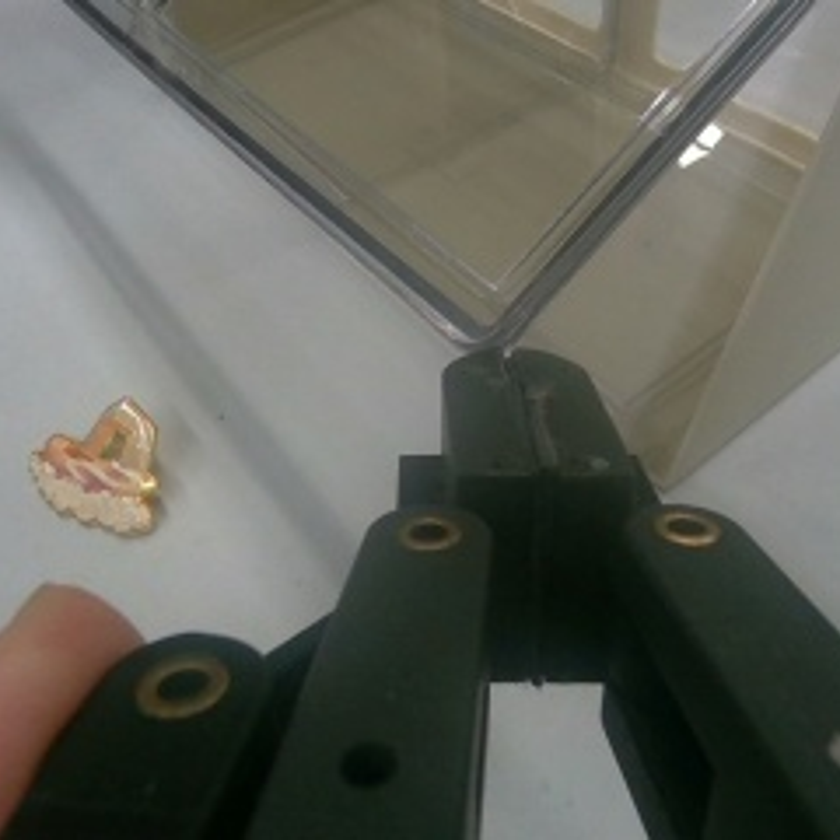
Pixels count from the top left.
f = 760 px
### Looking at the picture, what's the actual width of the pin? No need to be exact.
3 centimetres

